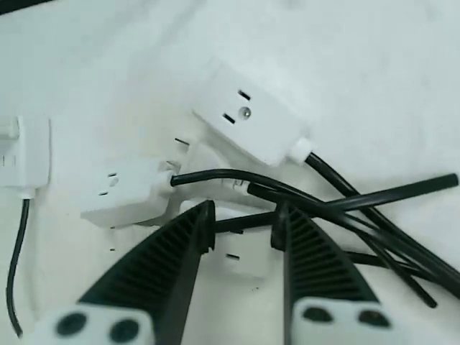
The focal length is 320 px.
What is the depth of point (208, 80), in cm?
14.3
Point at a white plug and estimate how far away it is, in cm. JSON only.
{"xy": [241, 260], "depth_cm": 14.1}
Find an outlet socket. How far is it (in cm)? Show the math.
Location: (249, 121)
Edge pixels: (204, 86), (291, 146)
Size in the image = √((291 − 204)² + (146 − 86)²) = 106 px
Physical size ≈ 4.7 cm
Depth = focal length × physical size ÷ size in the image = 320 × 4.7 ÷ 106 = 14.2 cm
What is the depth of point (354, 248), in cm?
13.9
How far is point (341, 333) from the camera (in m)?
0.070
